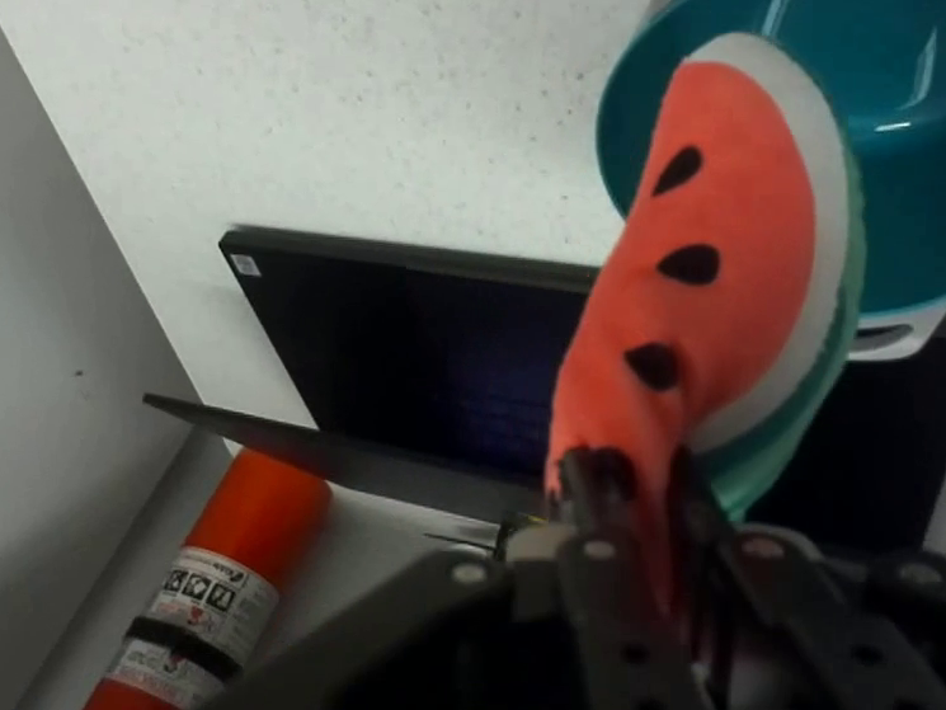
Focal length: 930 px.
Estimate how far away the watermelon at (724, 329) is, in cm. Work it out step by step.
Physical size: about 4.7 cm
Edges: (596, 281), (837, 371)
Size in the image = sqrt((837 - 596)^2 + (371 - 281)^2) = 257 px
Distance = focal length * physical size / size in the image = 930 * 4.7 / 257 = 17.0 cm
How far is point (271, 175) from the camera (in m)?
0.449
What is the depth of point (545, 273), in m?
0.416
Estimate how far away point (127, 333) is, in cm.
69.2
